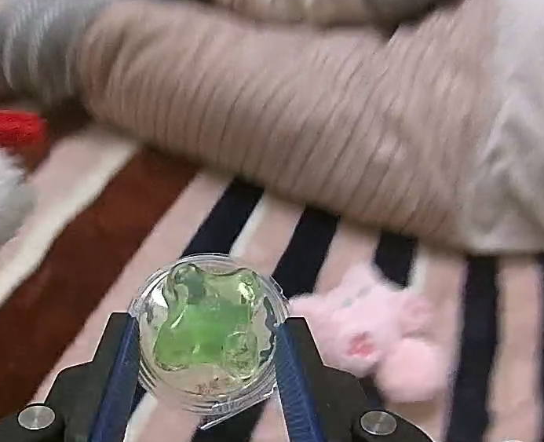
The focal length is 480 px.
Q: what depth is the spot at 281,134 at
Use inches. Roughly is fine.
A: 14in.
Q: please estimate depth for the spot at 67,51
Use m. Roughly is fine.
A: Roughly 0.42m from the viewpoint.
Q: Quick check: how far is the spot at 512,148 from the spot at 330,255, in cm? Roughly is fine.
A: 16cm
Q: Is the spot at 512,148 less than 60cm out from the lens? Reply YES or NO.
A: YES
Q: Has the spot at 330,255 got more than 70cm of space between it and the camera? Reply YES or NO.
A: NO
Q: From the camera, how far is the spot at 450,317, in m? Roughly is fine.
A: Its depth is about 0.32m.
